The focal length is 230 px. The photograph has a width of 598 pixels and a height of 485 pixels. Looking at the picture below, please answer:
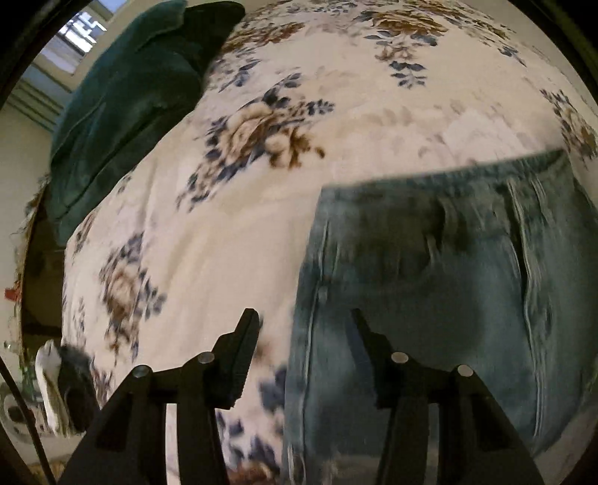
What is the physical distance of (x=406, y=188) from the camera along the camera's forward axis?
20.9 centimetres

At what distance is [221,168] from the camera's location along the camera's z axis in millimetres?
320

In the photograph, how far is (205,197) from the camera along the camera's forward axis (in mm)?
314

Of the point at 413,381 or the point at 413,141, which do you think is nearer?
the point at 413,381

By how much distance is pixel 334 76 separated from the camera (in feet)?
0.968

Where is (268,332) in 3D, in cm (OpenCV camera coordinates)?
(-3.4, 8.4, 23.0)

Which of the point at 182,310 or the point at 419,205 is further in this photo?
the point at 182,310

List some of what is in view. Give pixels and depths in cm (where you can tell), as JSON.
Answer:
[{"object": "floral bedspread", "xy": [262, 112], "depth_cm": 32.4}, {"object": "dark green pillow", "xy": [123, 101]}]

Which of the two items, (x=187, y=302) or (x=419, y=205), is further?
(x=187, y=302)

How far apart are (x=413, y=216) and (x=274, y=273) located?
15.4cm

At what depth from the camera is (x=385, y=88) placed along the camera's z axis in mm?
257

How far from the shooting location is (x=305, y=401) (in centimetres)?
17.9

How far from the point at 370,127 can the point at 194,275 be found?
0.302m

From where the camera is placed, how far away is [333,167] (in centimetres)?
25.5

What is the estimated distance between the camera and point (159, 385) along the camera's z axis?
6.2 centimetres

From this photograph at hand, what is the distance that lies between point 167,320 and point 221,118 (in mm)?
363

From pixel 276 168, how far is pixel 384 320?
0.728 ft

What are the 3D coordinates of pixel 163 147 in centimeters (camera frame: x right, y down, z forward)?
(-30.5, -23.6, 40.8)
